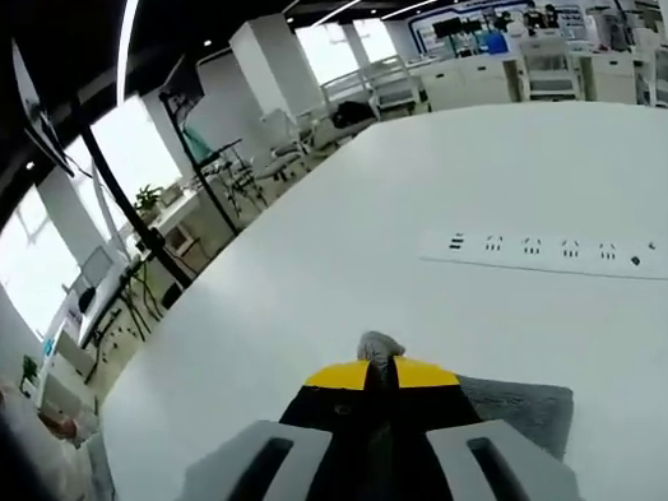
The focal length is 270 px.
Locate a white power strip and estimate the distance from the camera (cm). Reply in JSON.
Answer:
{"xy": [548, 251], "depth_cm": 20.1}

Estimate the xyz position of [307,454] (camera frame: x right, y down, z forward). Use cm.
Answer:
(-0.9, 5.1, 5.3)

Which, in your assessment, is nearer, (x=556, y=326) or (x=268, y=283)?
(x=556, y=326)

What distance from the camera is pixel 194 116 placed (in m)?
3.78

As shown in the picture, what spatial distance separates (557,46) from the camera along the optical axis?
3.668 ft

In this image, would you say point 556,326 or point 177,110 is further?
point 177,110

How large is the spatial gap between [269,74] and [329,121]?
189.9 cm

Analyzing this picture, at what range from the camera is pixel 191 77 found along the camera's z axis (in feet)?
3.95

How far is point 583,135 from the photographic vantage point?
0.30m

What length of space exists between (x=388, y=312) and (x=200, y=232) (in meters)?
3.04

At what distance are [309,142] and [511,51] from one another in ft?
8.90

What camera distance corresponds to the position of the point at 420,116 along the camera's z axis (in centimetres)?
73.9

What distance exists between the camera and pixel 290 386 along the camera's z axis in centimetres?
23.4

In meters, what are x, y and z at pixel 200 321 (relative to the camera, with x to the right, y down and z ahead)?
(-0.224, 0.118, 0.400)

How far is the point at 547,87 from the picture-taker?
1371 mm

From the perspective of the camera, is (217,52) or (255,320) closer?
(255,320)

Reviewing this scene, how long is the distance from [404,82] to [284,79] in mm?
2222

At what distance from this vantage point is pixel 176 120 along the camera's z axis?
4.607 feet
